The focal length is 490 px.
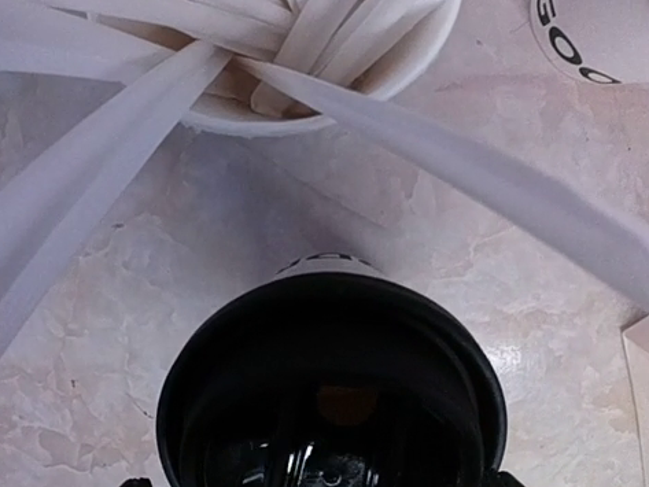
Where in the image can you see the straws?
(50, 210)

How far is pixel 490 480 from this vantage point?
0.288 feet

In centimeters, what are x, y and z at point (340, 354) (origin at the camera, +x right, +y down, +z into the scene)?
(0.3, 2.1, 9.2)

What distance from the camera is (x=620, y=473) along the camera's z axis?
9.33 inches

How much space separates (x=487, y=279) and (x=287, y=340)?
14.7 centimetres

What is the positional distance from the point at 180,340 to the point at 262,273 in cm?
5.3

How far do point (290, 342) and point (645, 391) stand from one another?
21.9 centimetres

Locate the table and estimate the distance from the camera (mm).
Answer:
(50, 387), 228 mm

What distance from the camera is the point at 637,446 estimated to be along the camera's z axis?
234mm

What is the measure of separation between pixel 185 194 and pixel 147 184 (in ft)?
0.063

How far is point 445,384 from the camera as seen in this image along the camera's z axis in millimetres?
92

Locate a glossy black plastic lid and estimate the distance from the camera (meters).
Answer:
[331,449], 0.095 meters

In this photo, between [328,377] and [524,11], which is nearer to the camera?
[328,377]

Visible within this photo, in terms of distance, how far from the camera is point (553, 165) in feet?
0.685

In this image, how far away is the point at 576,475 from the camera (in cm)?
23.6

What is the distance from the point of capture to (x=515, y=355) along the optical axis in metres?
0.224

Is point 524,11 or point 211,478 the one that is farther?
point 524,11

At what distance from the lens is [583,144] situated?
207 millimetres

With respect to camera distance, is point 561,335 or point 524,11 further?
point 561,335

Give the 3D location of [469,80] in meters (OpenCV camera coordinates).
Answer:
(0.065, -0.073, 0.203)
